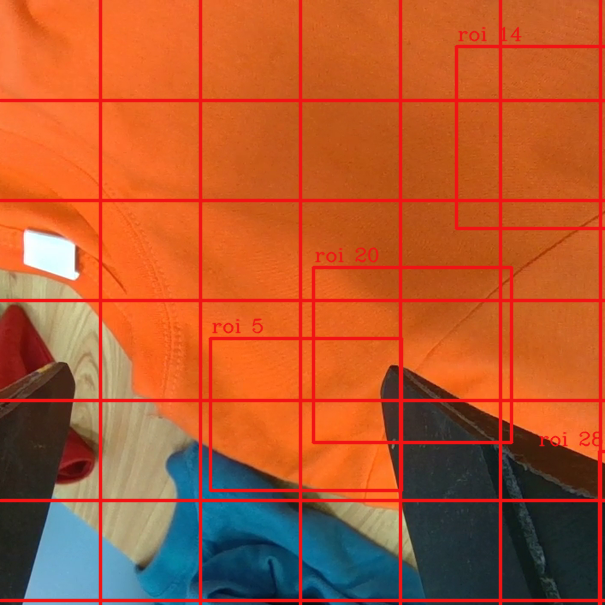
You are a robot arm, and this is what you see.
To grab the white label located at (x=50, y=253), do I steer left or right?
Left, that's it.
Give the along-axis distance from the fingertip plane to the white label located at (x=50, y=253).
Still 120 mm.
